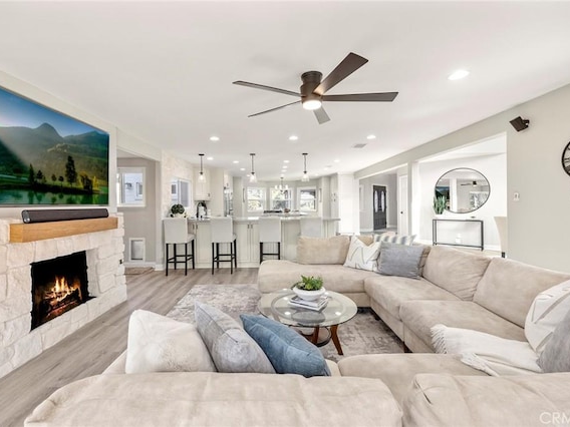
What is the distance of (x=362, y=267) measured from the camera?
3380mm

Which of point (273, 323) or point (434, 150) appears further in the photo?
point (434, 150)

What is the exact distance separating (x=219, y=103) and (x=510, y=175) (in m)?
3.90

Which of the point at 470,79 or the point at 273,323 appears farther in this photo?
the point at 470,79

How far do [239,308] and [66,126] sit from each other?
115 inches

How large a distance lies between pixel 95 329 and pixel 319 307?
2483 mm

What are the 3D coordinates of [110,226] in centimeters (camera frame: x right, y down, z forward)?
(-223, 16, 331)

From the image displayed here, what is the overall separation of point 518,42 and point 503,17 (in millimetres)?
455

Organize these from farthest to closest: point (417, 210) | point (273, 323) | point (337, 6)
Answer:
point (417, 210) > point (337, 6) > point (273, 323)

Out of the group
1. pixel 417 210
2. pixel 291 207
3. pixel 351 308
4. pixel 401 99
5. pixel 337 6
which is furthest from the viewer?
pixel 291 207

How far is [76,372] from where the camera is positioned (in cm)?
208

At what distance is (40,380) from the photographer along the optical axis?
78.4 inches

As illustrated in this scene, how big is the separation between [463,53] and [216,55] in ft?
6.48

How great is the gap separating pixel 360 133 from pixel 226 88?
2.74m

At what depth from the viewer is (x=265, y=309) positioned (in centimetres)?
227

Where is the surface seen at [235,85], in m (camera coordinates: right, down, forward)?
(-0.49, -1.26, 2.58)

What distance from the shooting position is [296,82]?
2.55m

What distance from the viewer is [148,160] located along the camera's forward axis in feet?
18.1

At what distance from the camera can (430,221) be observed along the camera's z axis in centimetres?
735

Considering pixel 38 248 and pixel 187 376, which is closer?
pixel 187 376

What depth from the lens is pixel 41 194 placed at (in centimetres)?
260

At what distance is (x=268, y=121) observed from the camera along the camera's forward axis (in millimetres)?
3775

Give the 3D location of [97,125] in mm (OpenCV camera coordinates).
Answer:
(-2486, -1164, 3429)
